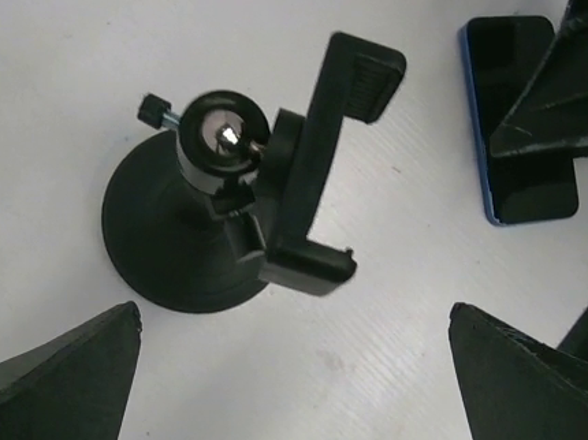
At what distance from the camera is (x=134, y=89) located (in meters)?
0.330

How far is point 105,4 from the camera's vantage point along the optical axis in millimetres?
334

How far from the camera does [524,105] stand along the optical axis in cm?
31.0

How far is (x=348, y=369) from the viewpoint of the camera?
0.332m

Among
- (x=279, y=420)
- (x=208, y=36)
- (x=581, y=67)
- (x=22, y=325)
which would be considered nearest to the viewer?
(x=581, y=67)

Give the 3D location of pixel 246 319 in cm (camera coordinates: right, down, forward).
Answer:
(-2.9, 6.0, 32.4)

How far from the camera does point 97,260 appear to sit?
12.28 inches

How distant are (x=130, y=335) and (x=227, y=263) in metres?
0.171

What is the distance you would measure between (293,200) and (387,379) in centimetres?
23.2

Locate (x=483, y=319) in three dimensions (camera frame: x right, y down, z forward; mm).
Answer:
(45, 24, 126)

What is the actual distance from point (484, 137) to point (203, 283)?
0.212 m

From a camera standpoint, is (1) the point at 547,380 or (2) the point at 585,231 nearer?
(1) the point at 547,380

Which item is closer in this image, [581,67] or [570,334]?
[581,67]

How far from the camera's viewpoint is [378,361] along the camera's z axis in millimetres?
337

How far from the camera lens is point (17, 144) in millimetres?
312

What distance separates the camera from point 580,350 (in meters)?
0.370

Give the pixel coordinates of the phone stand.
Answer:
(229,204)

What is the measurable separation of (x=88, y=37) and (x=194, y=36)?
0.063m
